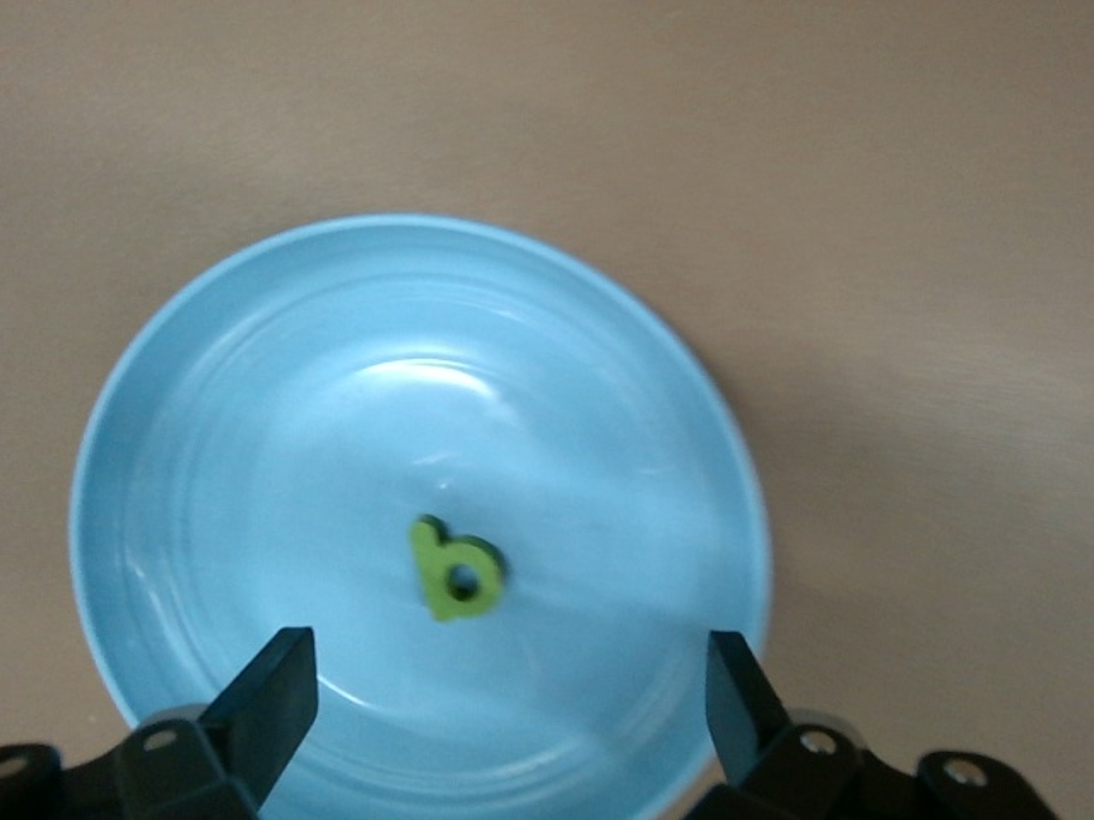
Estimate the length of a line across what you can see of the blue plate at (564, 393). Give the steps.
Real size ≈ 19.6 cm
Edges: (70, 517), (764, 517)
Size in pixels = 764 - 70 = 694 px
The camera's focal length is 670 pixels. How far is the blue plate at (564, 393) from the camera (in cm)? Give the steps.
Depth = focal length · real size / size in pixels = 670 · 19.6 / 694 = 18.9 cm
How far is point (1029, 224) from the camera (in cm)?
18.5
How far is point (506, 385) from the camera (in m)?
0.19
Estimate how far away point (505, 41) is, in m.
0.19
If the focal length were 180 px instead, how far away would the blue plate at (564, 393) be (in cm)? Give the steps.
Depth = focal length · real size / size in pixels = 180 · 19.6 / 694 = 5.1 cm
